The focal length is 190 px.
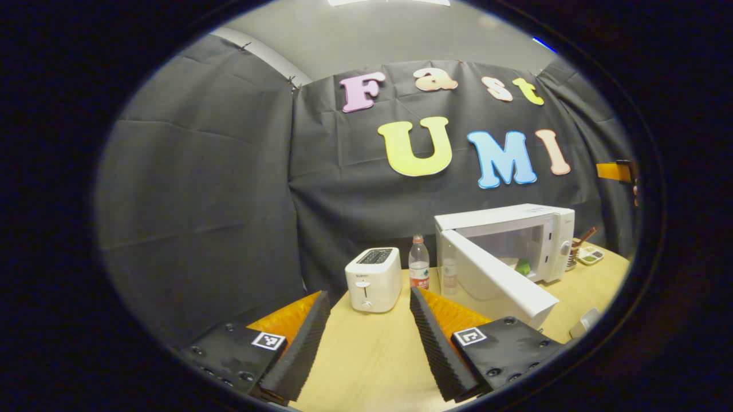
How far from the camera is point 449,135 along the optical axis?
76.1 centimetres

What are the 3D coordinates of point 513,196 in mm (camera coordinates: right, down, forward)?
(706, -69, 668)

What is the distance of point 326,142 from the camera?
2.900 feet

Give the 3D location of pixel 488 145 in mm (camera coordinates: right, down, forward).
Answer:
(598, -356, 707)

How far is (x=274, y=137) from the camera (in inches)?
32.26

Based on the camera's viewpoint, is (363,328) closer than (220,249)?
Yes

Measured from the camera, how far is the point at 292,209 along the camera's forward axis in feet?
2.884

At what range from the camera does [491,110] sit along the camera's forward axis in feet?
2.281

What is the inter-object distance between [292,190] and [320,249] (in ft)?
1.238

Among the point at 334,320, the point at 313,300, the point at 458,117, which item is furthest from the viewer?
the point at 458,117

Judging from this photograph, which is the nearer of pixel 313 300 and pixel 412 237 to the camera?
pixel 313 300

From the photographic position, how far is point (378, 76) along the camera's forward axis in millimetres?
889

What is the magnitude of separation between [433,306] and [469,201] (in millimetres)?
767

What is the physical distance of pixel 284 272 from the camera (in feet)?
2.425

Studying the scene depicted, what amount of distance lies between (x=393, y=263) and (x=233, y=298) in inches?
24.59

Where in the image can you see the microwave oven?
[504, 240]

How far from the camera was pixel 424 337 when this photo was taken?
0.083 metres

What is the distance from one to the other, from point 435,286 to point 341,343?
389mm
